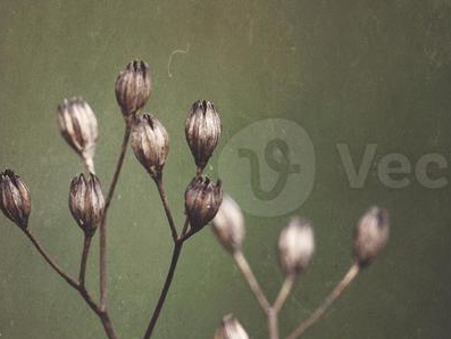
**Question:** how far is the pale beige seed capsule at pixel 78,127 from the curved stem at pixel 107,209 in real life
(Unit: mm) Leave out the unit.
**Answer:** 10

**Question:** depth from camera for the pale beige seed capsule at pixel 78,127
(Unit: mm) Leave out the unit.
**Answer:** 164

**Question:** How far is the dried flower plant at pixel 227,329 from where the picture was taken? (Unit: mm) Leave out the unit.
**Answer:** 165

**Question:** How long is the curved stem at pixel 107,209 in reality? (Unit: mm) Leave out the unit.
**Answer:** 19

